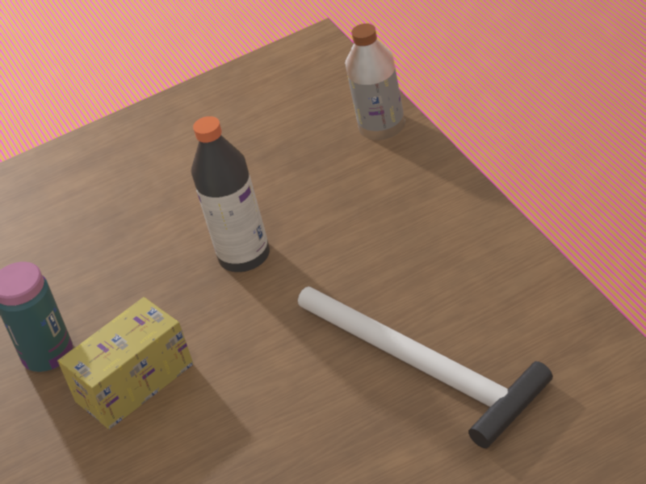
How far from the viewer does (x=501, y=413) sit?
1.618 metres

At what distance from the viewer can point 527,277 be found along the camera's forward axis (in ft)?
5.866

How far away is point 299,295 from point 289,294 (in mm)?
39

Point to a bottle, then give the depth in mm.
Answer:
(374,85), 1956 mm

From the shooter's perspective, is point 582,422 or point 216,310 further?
point 216,310

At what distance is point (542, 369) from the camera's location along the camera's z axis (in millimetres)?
1651

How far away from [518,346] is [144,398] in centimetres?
41.5

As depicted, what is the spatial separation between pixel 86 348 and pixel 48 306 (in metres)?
0.074

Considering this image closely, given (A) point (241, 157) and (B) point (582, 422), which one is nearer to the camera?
(B) point (582, 422)

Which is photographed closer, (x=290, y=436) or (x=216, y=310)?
(x=290, y=436)

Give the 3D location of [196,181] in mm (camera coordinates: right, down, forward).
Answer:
(-144, -68, 1799)

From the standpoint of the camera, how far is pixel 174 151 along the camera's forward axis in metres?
2.073

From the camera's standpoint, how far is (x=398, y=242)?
6.132 ft

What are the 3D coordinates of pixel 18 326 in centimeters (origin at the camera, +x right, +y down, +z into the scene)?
(-33.9, 9.4, 175.8)

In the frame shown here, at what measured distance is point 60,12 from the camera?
3.567m

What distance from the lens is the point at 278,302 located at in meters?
1.831

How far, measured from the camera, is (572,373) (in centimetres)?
167.2

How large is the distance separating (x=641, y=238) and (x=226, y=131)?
0.933 meters
